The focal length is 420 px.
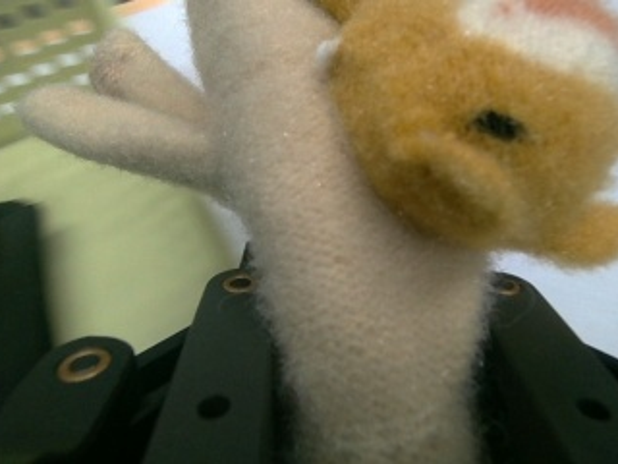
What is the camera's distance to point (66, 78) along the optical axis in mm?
250

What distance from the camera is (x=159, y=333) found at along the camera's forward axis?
0.718 feet

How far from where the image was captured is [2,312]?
211 millimetres

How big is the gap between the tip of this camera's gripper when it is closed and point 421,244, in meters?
0.044

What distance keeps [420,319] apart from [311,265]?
1.9 centimetres

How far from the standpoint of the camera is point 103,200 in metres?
0.248

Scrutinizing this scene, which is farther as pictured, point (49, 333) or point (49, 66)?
point (49, 66)

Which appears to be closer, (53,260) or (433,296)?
(433,296)

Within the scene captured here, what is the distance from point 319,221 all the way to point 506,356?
0.117 feet

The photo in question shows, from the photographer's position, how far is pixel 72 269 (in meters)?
0.232

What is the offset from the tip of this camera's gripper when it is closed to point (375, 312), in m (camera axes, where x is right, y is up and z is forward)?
(-0.003, -0.010, -0.047)

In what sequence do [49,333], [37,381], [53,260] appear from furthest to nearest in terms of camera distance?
[53,260] > [49,333] > [37,381]

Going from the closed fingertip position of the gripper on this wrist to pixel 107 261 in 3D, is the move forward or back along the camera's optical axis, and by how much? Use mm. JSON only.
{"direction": "forward", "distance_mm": 122}

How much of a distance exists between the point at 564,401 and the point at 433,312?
0.021m

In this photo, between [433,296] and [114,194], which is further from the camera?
[114,194]

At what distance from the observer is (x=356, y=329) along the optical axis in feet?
0.209

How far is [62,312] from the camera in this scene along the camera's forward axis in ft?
0.730

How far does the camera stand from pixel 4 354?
202 mm

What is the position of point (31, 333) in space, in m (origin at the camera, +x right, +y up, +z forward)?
(-0.135, -0.050, 0.208)

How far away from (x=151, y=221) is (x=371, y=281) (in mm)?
204

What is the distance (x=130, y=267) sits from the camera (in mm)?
232

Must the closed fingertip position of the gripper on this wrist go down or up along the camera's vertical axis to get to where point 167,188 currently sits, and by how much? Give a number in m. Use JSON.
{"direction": "up", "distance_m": 0.028}

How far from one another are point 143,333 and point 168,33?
8.13 inches

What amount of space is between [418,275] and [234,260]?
6.97 inches

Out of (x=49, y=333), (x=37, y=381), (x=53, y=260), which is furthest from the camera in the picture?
(x=53, y=260)

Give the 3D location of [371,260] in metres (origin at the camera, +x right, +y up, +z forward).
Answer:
(0.010, -0.004, 0.066)

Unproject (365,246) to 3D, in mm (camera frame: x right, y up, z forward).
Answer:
(9, -2, 66)
